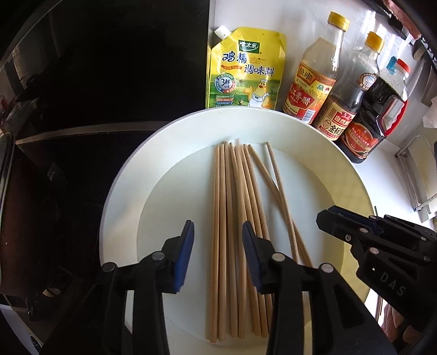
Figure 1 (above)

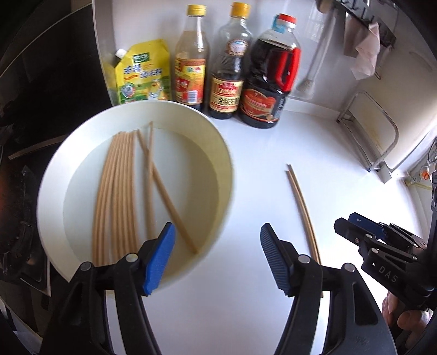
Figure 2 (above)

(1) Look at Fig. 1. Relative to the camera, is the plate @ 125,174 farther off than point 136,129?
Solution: No.
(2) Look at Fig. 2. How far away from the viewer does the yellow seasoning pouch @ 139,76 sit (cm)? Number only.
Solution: 28.2
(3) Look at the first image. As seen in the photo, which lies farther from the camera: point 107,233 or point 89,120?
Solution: point 89,120
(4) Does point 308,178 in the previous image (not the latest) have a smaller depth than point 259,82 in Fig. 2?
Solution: Yes.
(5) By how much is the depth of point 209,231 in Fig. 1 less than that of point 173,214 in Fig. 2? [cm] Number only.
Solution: 3.3
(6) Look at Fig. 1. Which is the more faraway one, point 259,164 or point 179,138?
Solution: point 259,164
